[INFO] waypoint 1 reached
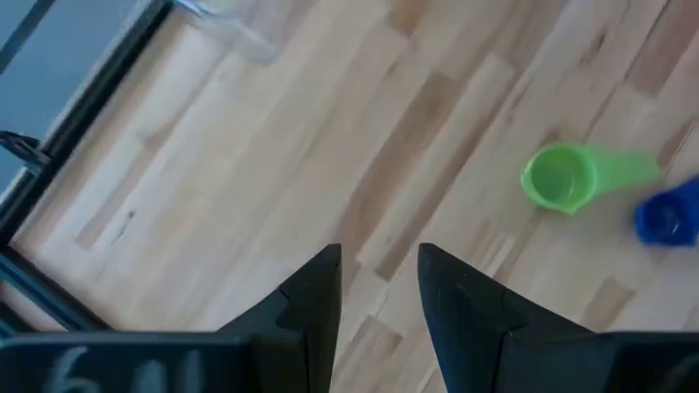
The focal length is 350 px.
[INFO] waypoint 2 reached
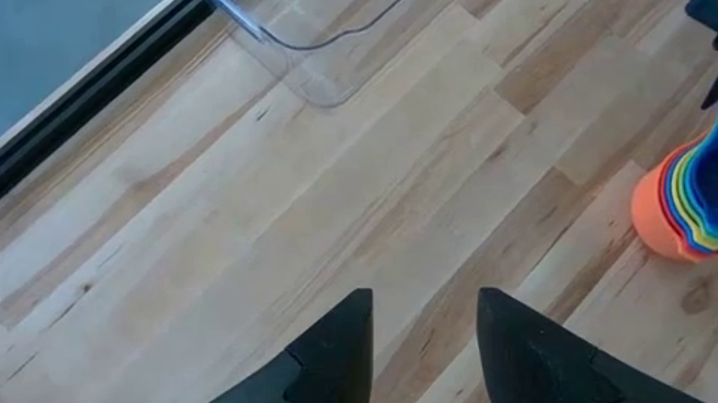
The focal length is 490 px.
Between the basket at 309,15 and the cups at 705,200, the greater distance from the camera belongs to the basket.
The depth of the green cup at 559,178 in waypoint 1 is 37 centimeters.
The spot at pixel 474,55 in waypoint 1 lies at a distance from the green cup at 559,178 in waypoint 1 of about 17 centimeters.
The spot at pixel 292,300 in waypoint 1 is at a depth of 7 centimeters.
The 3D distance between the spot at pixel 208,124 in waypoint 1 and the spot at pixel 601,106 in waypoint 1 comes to 45 centimeters.
